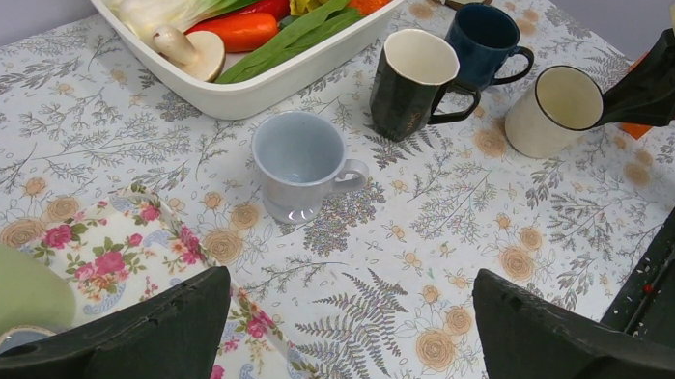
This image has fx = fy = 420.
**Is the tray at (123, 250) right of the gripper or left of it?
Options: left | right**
left

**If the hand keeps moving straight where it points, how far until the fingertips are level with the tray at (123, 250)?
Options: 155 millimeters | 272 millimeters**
155 millimeters

